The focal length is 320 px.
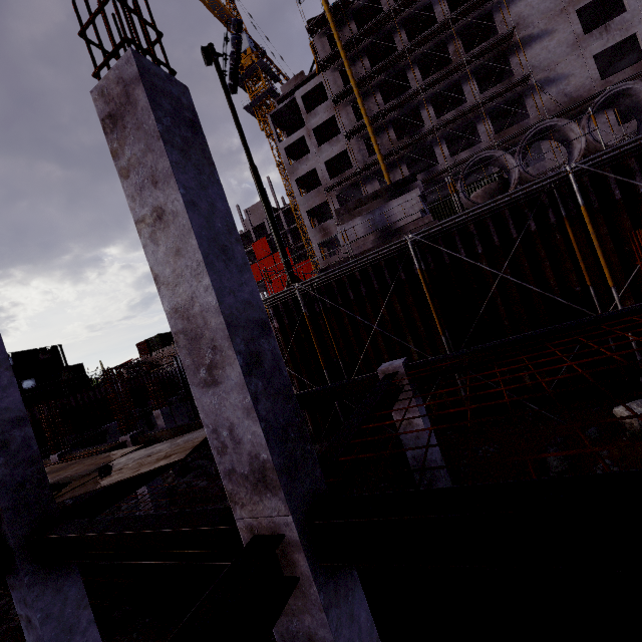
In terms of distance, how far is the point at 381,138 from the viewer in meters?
33.5

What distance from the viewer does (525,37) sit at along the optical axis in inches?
1094

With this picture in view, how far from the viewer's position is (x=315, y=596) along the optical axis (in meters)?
2.54

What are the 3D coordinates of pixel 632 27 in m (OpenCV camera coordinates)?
(24.30, -22.89, 25.05)

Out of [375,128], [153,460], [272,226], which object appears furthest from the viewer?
[375,128]

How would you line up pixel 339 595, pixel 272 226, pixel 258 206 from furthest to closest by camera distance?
pixel 258 206, pixel 272 226, pixel 339 595

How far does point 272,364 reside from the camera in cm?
294

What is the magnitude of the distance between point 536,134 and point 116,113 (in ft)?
38.8

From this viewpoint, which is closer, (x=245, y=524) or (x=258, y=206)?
(x=245, y=524)

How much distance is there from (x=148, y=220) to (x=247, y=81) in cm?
6148

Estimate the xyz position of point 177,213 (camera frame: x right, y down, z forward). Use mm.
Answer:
(-1183, -886, 2639)

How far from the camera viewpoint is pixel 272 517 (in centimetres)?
262

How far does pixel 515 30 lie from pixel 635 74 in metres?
9.72

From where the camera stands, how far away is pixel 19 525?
476cm

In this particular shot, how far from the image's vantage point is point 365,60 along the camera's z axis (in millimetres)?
33250

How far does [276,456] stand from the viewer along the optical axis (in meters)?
2.60

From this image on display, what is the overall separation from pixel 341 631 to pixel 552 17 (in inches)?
1643

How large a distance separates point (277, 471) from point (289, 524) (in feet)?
1.41

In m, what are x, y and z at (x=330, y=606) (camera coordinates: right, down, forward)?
(0.08, 2.31, 2.60)

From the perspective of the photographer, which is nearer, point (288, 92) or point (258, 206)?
point (288, 92)

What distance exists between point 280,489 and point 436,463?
5.61 metres

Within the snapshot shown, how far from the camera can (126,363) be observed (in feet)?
151
